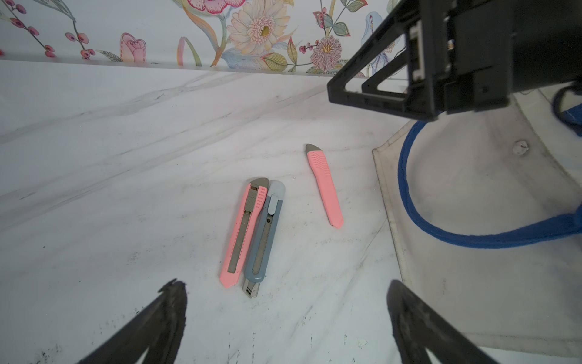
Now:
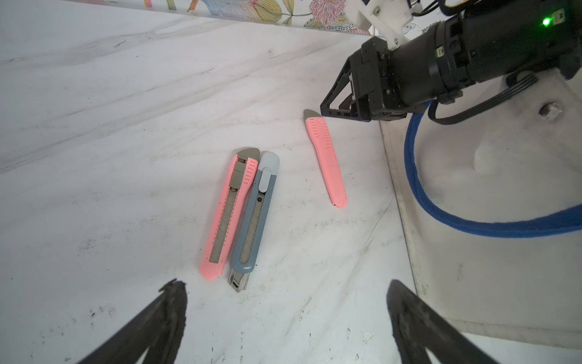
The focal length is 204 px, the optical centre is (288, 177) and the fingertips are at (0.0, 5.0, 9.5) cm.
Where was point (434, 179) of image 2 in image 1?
[424, 199]
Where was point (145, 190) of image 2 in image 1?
[177, 213]
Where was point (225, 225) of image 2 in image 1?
[240, 242]
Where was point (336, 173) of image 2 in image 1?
[333, 198]
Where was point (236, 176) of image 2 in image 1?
[250, 201]
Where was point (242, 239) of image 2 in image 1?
[254, 254]
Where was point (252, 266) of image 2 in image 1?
[262, 277]
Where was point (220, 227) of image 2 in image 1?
[236, 243]
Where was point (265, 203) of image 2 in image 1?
[273, 224]
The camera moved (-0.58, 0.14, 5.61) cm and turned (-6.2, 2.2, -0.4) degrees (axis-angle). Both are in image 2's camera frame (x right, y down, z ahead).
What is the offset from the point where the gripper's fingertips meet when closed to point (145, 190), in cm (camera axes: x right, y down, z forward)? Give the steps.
Match in image 1: (177, 213)
Lens distortion: small
With the camera's turn undone = (177, 213) rotated by (6.2, -2.2, 0.4) degrees = (168, 190)
Shift in x = 168 - 145 = 23 px
Pixels from centre = 168 - 288 = -120 px
Depth = (focal length × move right - pixels from centre × move ahead) / shift = (204 × (-0.58) - (-120) × 5.61) / 23 = (-118.32 - (-673.2)) / 23 = 554.88 / 23 = 24.1 cm
Right of the camera = (x - centre x) × depth / focal length = (145 - 288) × 24.1 / 204 = -16.9 cm
Down from the camera = (y - centre y) × depth / focal length = (190 - 177) × 24.1 / 204 = 1.5 cm
From the fingertips = (right, down, depth) - fingertips = (-16.9, 1.5, 24.1) - (0.0, 5.0, 9.5) = (-16.9, -3.5, 14.6) cm
Would the fingertips close on that exact spot? no
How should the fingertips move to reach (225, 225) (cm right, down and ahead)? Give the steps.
Match in image 1: (240, 242)
Lens distortion: small
With the camera's turn undone = (240, 242) rotated by (6.2, -2.2, 0.4) degrees = (233, 219)
Shift in x = 233 - 225 = 8 px, too small to triangulate
Estimated depth ≈ 23.4 cm
Right of the camera ≈ -7.2 cm
Down from the camera ≈ 5.1 cm
From the fingertips = (right, down, depth) - fingertips = (-7.2, 5.1, 23.4) - (0.0, 5.0, 9.5) = (-7.2, 0.1, 13.9) cm
Would the fingertips close on that exact spot? no
